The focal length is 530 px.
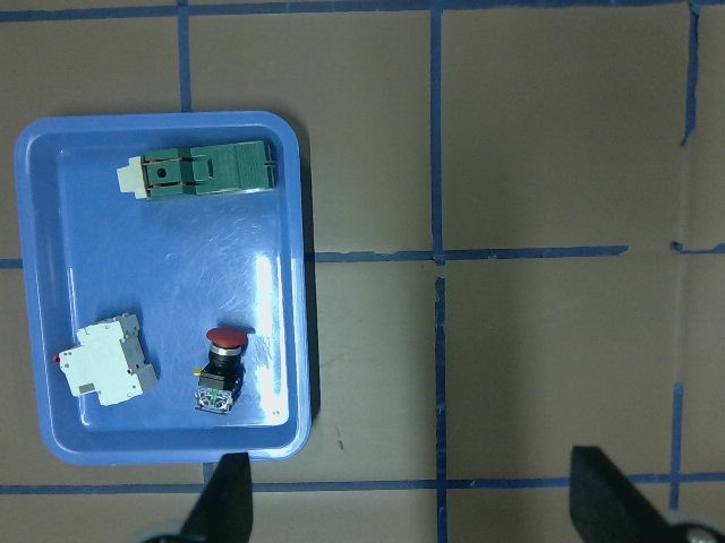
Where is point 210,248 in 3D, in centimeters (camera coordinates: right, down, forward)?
(-15.1, -2.5, 51.0)

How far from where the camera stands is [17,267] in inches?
20.24

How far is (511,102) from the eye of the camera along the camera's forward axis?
496 mm

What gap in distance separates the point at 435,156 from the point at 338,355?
21.7cm

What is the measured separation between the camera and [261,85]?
1.624 ft

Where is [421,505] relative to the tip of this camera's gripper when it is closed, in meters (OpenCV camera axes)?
(0.046, 0.181, 0.381)

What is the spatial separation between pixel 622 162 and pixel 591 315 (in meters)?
0.15

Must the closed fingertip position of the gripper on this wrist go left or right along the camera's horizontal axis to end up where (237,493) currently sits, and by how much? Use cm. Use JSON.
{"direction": "left", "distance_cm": 4.4}

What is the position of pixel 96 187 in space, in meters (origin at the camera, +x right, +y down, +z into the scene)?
(-0.257, -0.083, 0.503)

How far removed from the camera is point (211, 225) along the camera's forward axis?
0.51 meters

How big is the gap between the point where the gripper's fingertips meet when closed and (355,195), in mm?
371

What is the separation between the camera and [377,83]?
0.49m

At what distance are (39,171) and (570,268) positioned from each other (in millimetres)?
511

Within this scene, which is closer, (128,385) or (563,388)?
(128,385)

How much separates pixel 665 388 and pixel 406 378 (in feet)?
0.85

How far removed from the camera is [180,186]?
0.46 metres

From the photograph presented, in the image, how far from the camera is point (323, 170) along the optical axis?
0.50 meters

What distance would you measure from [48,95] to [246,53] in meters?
0.19

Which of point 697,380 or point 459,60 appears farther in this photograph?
point 697,380

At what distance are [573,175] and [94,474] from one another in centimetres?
56.5

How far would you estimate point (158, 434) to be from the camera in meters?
0.53

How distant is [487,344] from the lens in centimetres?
52.2

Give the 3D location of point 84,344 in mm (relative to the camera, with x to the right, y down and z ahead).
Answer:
(-259, 65, 484)

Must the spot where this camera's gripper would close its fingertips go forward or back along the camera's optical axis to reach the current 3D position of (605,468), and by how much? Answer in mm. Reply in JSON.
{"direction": "back", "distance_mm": 32}
